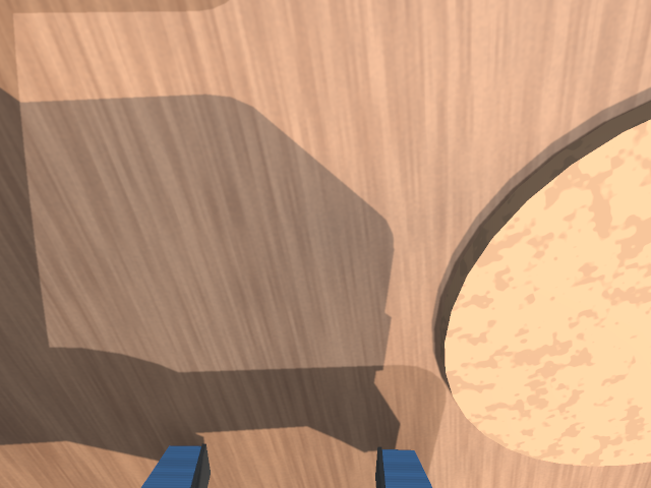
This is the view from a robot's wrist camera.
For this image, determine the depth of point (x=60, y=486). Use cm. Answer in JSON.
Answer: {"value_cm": 12.4}
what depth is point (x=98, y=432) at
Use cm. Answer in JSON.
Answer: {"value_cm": 11.3}
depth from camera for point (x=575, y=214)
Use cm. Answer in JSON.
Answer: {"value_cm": 8.3}
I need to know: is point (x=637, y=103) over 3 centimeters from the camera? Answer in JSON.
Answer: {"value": true}
